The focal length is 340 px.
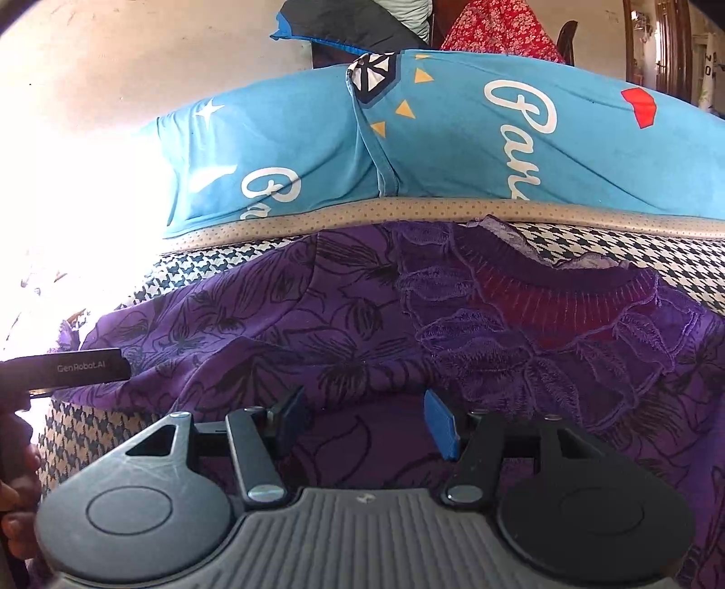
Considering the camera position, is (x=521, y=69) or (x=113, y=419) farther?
(x=521, y=69)

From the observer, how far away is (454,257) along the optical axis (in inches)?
10.28

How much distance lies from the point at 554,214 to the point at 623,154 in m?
0.136

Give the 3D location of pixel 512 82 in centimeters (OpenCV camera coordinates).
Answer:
(15.8, -24.8, 27.2)

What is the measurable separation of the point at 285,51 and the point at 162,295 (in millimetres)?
1340

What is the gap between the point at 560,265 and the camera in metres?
0.243

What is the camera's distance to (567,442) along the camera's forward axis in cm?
7.3

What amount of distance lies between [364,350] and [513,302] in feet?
0.376

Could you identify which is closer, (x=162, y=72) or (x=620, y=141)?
(x=620, y=141)

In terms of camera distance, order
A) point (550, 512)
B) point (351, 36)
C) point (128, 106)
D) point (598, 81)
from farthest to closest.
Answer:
point (351, 36), point (128, 106), point (598, 81), point (550, 512)

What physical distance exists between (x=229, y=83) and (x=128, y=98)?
40.7 cm

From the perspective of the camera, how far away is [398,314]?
0.787 feet

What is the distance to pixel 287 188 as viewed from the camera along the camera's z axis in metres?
0.365

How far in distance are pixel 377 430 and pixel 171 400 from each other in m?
0.144

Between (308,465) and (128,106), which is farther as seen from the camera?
(128,106)

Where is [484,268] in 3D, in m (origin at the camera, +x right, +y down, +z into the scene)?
(0.094, -0.036, 0.252)

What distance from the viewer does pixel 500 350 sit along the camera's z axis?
0.636 ft

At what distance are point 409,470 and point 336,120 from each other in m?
0.335

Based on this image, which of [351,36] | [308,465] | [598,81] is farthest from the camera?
[351,36]

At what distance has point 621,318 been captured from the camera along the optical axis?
201 millimetres

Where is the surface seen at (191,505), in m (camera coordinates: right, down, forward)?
(-0.032, 0.036, 0.050)

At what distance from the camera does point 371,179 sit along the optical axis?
34.8cm

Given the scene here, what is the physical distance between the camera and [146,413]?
0.730 ft
